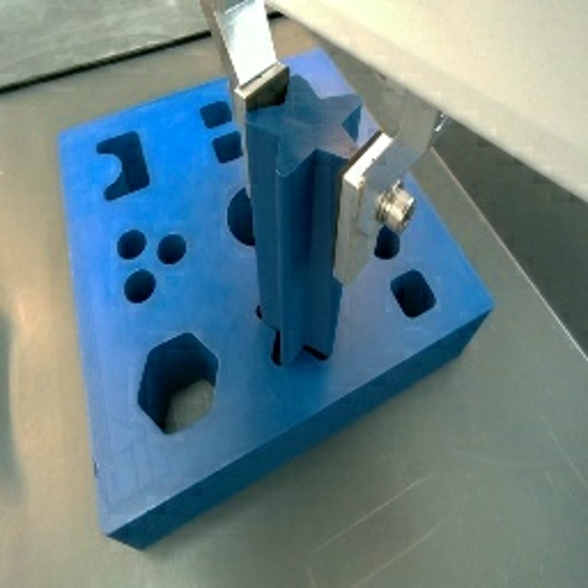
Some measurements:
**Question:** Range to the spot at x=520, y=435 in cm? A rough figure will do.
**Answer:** Around 23 cm.

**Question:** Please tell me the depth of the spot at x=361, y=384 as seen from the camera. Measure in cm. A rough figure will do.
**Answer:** Around 19 cm.

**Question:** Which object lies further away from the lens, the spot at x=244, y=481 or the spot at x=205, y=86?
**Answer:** The spot at x=205, y=86.

